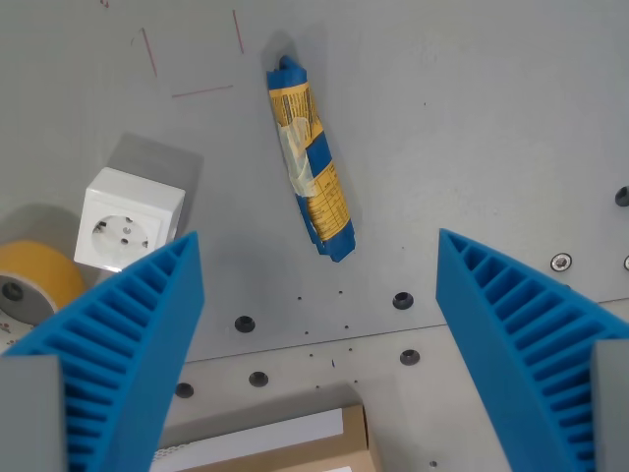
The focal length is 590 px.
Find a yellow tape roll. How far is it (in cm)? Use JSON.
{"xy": [29, 280], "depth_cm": 44.7}
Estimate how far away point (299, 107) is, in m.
0.410
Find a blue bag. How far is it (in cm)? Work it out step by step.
Position in the image: (310, 161)
Opposite edges: (278, 62), (339, 261)
Apparent size = sqrt((339 - 278)^2 + (261 - 62)^2) = 208 px
Physical size ≈ 15.5 cm
Distance = focal length * physical size / apparent size = 590 * 15.5 / 208 = 44.0 cm
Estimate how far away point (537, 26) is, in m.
0.420
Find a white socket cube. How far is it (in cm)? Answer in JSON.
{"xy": [128, 217], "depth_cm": 45.2}
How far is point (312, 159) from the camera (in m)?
0.431
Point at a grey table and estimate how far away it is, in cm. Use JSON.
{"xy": [471, 118], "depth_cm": 44.8}
